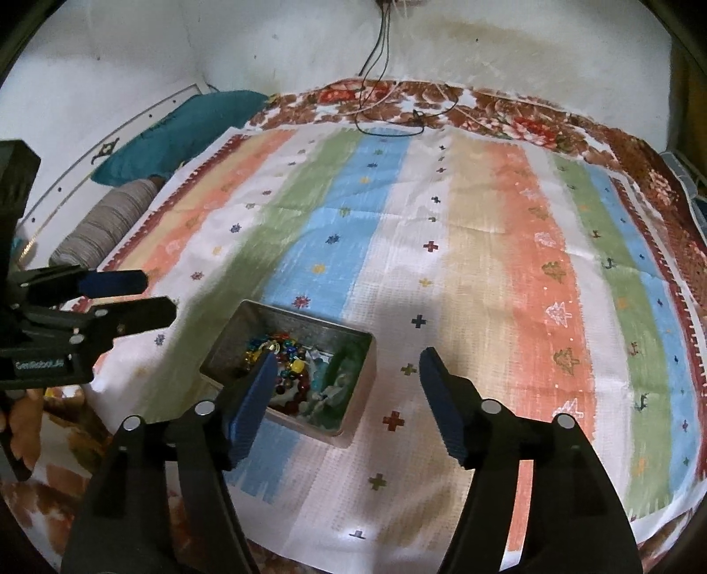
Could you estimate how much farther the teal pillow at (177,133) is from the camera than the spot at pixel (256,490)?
about 0.462 m
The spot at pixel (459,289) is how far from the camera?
about 0.312 m
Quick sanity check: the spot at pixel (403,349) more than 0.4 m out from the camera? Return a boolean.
false
